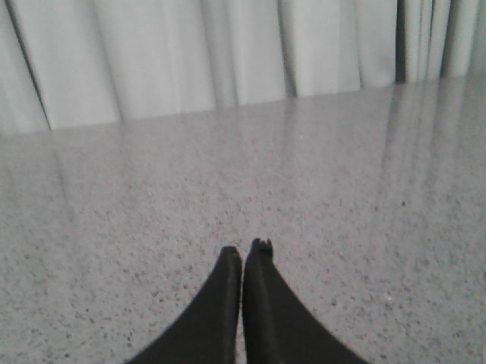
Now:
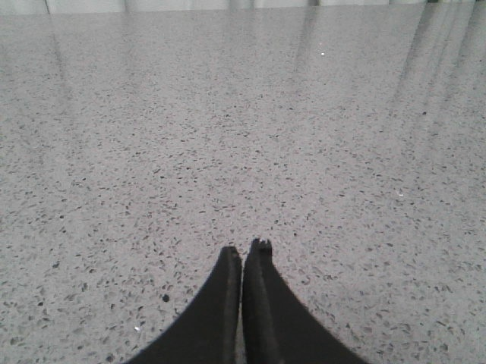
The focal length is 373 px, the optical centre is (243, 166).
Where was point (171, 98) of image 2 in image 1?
[167, 209]
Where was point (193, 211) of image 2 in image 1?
hidden
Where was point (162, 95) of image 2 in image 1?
[157, 207]
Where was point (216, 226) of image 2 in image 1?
hidden
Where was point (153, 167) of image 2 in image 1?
[152, 290]
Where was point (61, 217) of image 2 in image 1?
[66, 356]
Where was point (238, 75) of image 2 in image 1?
[227, 178]
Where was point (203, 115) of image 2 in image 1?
[197, 225]
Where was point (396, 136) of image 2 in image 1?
[378, 232]
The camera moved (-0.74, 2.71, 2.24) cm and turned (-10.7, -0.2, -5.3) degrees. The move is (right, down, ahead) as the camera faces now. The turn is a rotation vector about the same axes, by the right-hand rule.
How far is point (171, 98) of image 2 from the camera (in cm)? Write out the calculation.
Same point in image 1: (167, 209)
Lens distortion: small
Corrected for the turn = (167, 209) rotated by (10.7, 0.2, 5.3) degrees = (168, 132)
Disparity in y = 132 - 98 = 34 px
Pixels from centre = 132 - 166 = -34 px
Depth = (focal length * move down - pixels from centre * move ahead) / disparity = (373 * 2.71 - (-34) * 2.24) / 34 = (1010.83 - (-76.16)) / 34 = 1086.99 / 34 = 32.0 cm
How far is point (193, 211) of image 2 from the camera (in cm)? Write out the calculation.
Same point in image 1: hidden, so can't triangulate
Estimated depth: about 20.0 cm
